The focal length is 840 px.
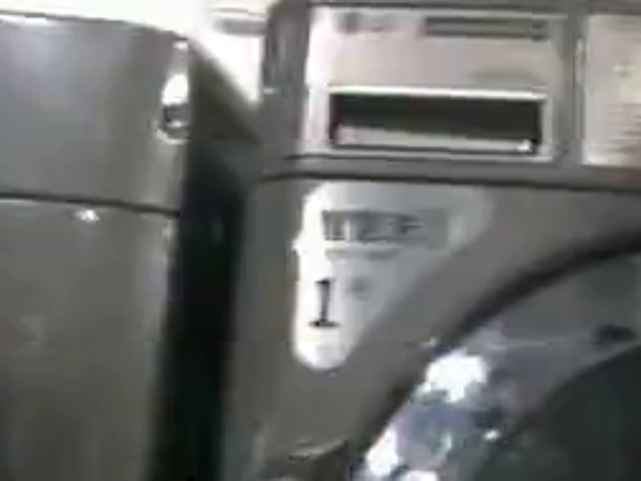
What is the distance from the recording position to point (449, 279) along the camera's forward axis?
545mm

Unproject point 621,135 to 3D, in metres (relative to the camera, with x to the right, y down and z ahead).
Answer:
(0.197, -0.070, 0.527)

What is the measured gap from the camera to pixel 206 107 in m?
0.662

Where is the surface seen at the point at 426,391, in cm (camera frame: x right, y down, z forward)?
(6.9, 9.7, 53.9)

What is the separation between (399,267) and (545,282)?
0.319 feet

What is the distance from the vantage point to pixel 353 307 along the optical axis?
560 mm

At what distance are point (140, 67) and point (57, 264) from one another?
0.507ft

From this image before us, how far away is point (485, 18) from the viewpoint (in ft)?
1.852

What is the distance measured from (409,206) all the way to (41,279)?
10.48 inches

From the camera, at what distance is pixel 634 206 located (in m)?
0.521

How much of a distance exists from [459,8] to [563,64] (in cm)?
8.2

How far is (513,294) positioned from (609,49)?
0.176 m

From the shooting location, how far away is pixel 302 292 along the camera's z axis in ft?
1.877

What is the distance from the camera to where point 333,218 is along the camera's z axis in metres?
0.573

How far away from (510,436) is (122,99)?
14.51 inches

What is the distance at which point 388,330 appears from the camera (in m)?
0.551

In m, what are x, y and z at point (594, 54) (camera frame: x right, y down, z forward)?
(0.182, -0.125, 0.539)

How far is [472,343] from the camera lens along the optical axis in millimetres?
538
